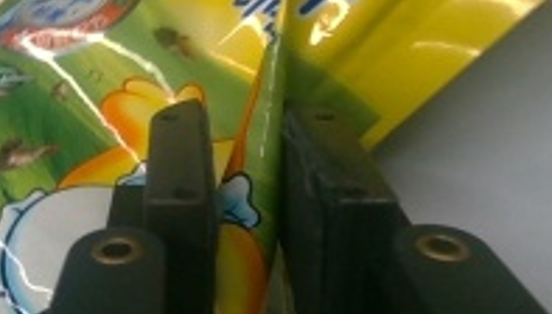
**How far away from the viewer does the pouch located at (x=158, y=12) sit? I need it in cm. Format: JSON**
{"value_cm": 11.6}

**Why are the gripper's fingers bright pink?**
The gripper's fingers aren't pink; they are black or dark grey.

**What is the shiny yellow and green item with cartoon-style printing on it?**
A glossy plastic packet

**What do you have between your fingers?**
A fold or edge of a shiny printed packet

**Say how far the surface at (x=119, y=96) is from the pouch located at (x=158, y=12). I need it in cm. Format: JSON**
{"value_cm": 2.6}

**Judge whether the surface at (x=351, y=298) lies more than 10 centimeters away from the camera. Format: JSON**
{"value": false}

